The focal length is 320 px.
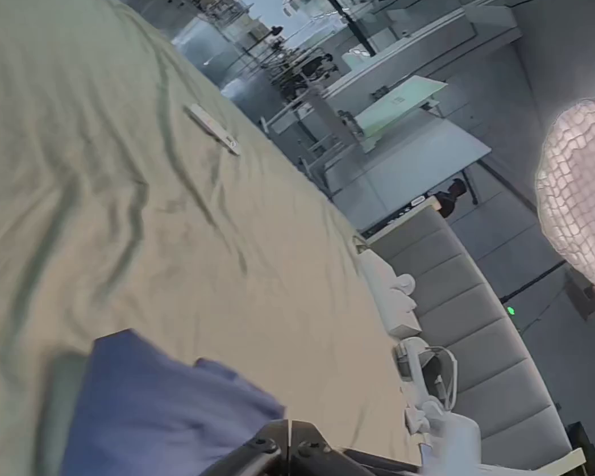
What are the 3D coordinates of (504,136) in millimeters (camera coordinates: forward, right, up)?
(6372, 4762, 2540)

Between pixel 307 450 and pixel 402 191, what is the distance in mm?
3376

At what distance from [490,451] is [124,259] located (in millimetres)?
986

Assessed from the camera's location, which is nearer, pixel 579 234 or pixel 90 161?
pixel 90 161

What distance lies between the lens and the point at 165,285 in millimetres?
316

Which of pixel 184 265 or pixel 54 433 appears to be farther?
pixel 184 265

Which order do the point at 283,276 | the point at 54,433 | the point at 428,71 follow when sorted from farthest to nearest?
the point at 428,71 > the point at 283,276 > the point at 54,433

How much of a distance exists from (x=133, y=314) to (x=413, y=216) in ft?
4.424

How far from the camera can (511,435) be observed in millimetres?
651

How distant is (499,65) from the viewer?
547.2cm

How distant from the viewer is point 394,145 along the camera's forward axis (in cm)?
397.6

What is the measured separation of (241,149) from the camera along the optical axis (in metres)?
0.797

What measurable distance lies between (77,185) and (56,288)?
0.128 metres

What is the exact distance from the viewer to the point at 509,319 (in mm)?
869

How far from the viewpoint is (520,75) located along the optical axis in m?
5.592

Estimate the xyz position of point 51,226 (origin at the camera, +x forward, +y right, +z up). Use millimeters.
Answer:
(233, -215, 17)

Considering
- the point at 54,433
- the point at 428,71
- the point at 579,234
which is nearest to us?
the point at 54,433

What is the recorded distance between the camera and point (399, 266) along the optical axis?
1297mm

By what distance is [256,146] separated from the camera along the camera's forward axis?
0.924m

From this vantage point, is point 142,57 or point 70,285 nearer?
point 70,285

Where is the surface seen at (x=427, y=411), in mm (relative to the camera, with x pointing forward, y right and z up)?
(726, 350, -453)

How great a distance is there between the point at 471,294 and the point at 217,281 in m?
0.943

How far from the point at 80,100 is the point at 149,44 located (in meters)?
0.504
